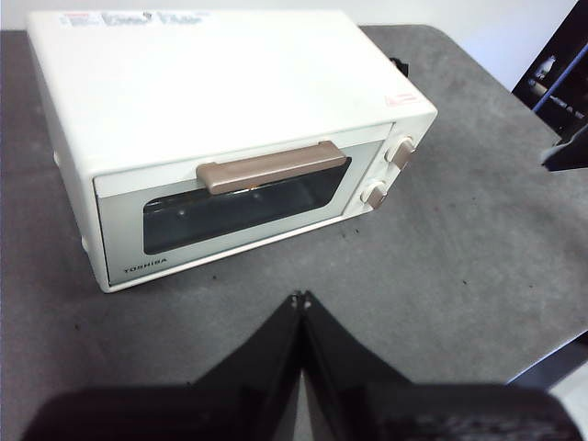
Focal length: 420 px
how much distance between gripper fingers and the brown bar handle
It measures 22.3 cm.
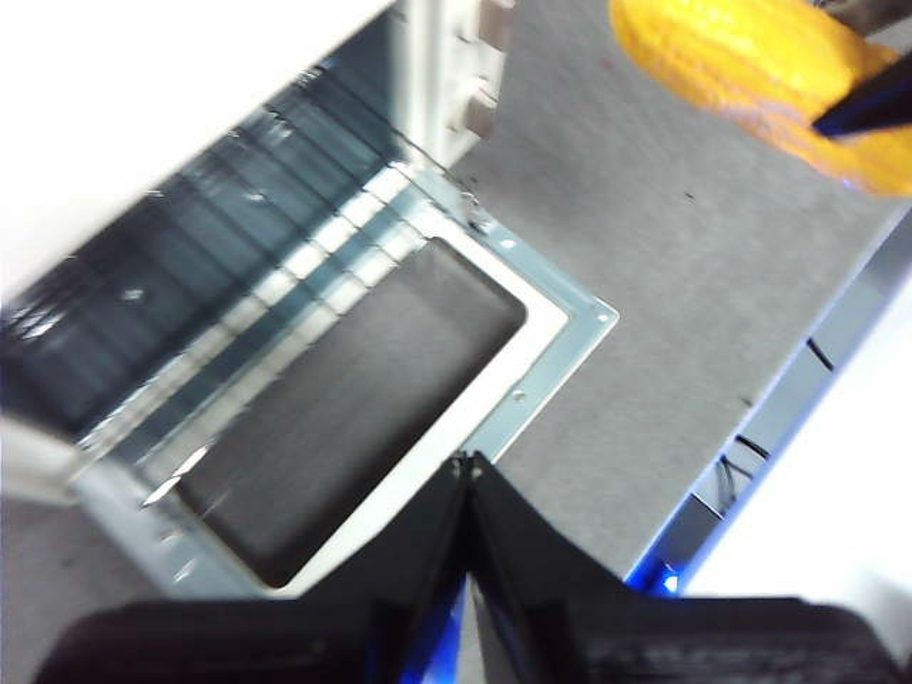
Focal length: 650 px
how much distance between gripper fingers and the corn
It measures 15.5 cm.
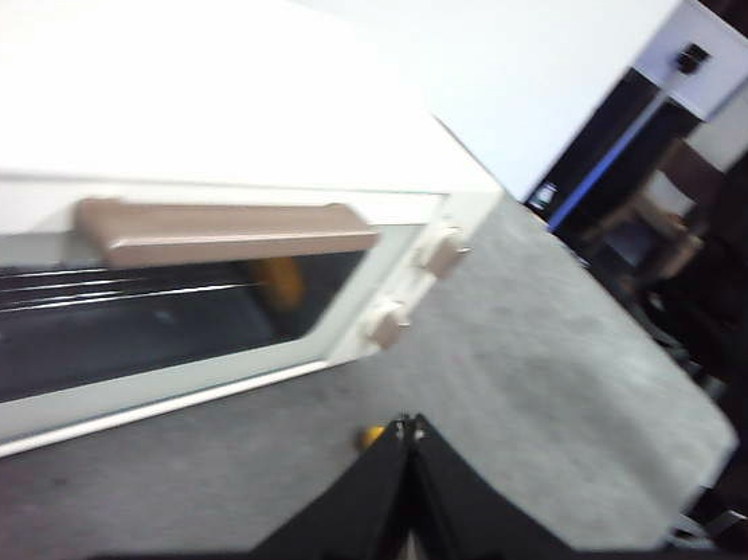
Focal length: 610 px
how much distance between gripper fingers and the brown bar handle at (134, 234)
It measures 13.3 cm.
